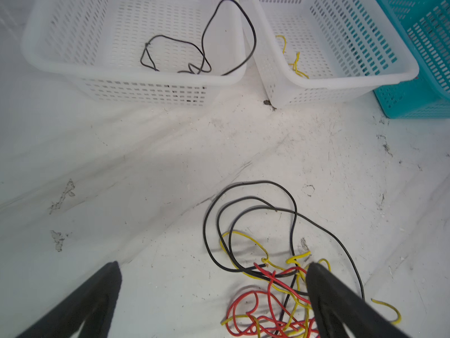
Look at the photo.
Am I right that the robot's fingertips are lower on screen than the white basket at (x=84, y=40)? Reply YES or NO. YES
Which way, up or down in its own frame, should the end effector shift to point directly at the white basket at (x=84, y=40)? up
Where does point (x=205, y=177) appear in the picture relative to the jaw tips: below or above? above
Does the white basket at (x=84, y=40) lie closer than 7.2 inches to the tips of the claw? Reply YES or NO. NO
